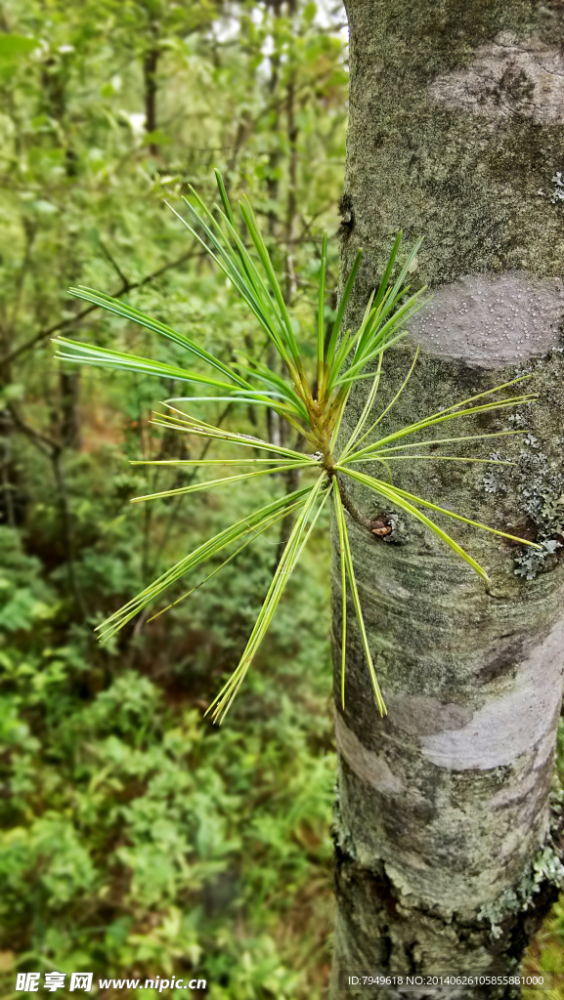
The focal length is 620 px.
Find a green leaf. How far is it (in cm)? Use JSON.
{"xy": [271, 598], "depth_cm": 18.6}
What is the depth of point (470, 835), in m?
0.238
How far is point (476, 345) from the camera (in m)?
0.185
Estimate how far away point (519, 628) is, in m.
0.211
